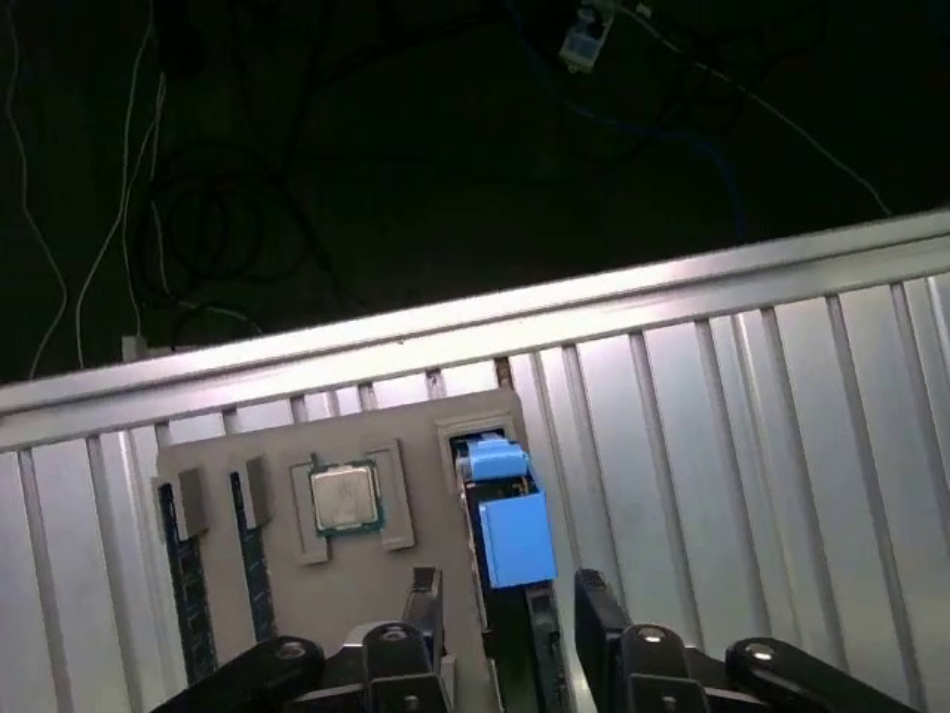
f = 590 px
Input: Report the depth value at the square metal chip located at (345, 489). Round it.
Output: It's about 12 in away.
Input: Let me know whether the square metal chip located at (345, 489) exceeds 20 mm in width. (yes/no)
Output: Yes
